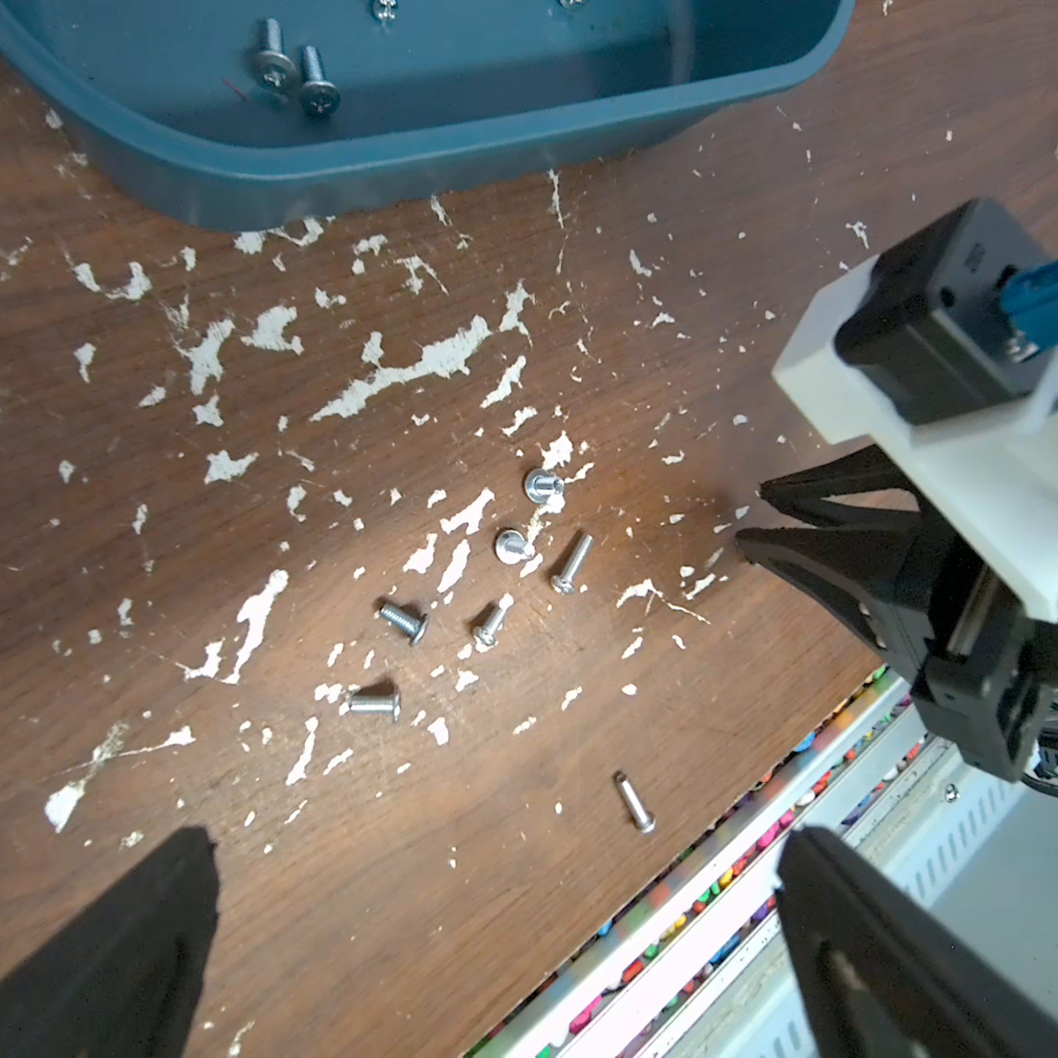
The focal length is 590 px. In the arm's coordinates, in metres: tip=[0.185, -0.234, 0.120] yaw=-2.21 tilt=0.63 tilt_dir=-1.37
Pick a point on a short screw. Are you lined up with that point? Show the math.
Short screw: at (628, 791)
Spot straight below the gripper: (344, 683)
Gap right in the picture ≈ 0.114 m
Gap up in the picture ≈ -0.054 m
Picture right, in the arm's axes = (cos(yaw), sin(yaw)) = (cos(-2.21), sin(-2.21)) = (-0.597, -0.803)
Picture up, in the arm's axes = (-sin(yaw), cos(yaw)) = (0.803, -0.597)
Move = gap right * picture right + gap up * picture up = 0.114 * (-0.597, -0.803) + (-0.054) * (0.803, -0.597) = (-0.111, -0.059) m
Target = tip + move = (0.185, -0.234) + (-0.111, -0.059) = (0.074, -0.293) m
Length of the move = sqrt((-0.111)^2 + (-0.059)^2) = 0.126 m
Lined up (within 0.02 m)? 0.126 >= 0.02, so no
